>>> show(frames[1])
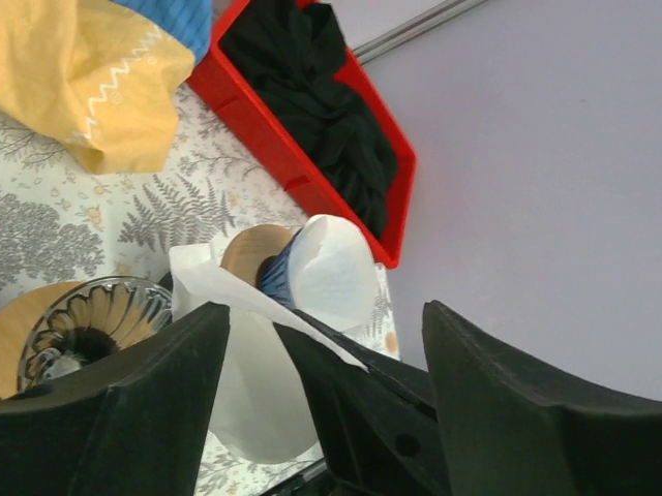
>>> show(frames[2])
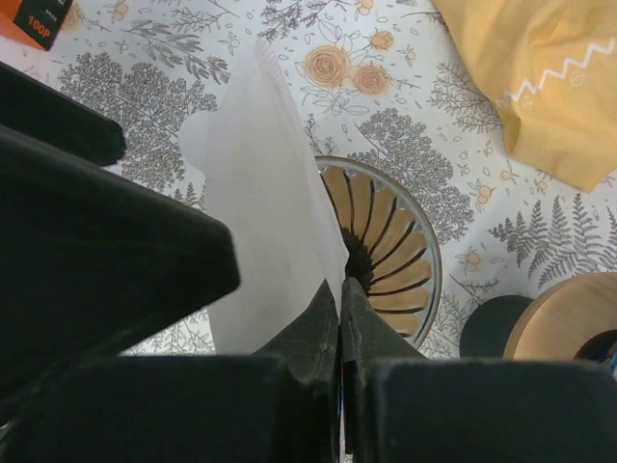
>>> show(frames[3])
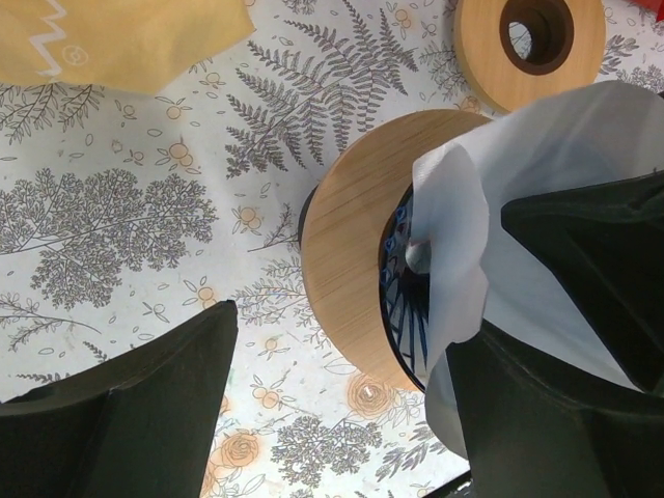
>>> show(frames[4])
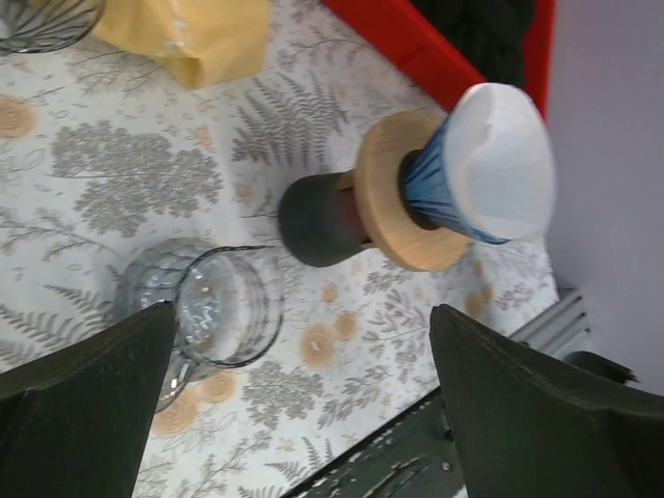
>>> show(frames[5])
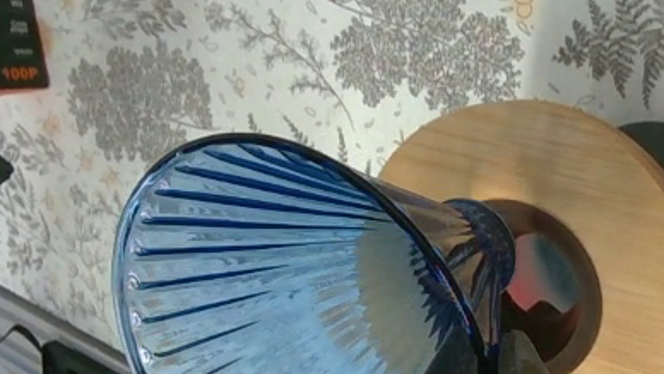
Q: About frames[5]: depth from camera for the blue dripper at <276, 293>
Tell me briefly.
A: It's about 19.0 centimeters away.
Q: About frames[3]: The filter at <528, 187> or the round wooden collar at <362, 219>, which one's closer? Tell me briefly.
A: The filter is in front.
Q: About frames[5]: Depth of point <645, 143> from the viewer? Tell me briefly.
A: Point <645, 143> sits about 31.1 centimeters away.
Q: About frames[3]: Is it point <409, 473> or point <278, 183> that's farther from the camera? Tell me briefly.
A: Point <409, 473>, I'd say.
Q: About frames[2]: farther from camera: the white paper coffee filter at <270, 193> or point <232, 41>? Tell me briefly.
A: Probably point <232, 41>.
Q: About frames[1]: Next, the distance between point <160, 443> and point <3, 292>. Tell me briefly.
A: Around 34.7 centimeters.
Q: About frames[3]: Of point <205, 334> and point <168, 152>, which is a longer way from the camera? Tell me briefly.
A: Point <168, 152>.
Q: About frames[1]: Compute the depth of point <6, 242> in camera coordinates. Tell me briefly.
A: 36.0 centimeters from the camera.
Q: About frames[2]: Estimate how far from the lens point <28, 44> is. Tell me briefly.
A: Roughly 37.9 centimeters from the viewpoint.
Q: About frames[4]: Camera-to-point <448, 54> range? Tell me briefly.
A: The depth is 49.4 centimeters.
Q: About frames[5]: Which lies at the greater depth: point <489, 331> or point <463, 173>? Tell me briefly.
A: The more distant is point <463, 173>.
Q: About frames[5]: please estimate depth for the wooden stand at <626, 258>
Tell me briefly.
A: It's 19.7 centimeters away.
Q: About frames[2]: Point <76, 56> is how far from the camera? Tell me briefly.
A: Its depth is about 38.5 centimeters.
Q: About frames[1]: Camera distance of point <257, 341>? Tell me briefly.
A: Maybe 20.2 centimeters.
